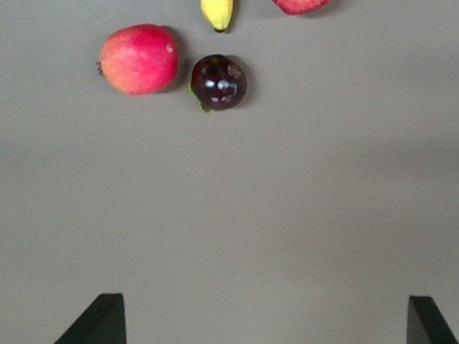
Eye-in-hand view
Tap the dark round fruit @ (x=219, y=83) on its right side, camera view. Does the dark round fruit @ (x=219, y=83) end up closer or farther, relative to the smooth pinkish-red round fruit @ (x=139, y=56)?

closer

If a text caption were centered exactly between the smooth pinkish-red round fruit @ (x=139, y=56) and the dark round fruit @ (x=219, y=83), on which side of the caption would the dark round fruit @ (x=219, y=83) be: right or left?

right

